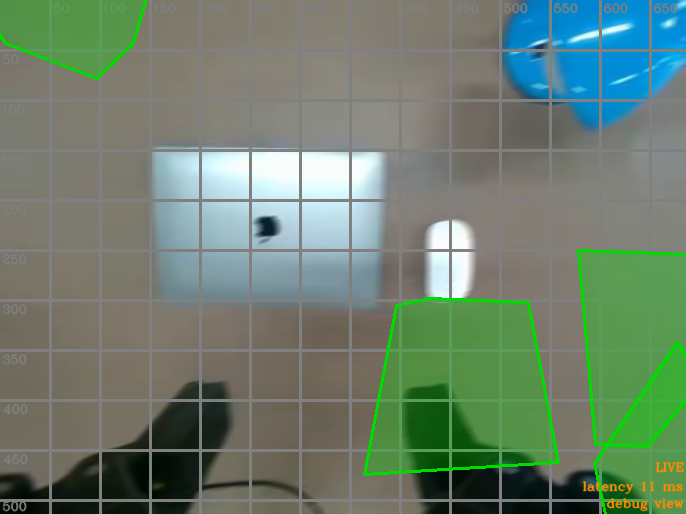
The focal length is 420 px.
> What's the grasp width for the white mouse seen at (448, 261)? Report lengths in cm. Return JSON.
{"value_cm": 6.1}
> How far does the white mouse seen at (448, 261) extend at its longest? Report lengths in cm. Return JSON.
{"value_cm": 11.3}
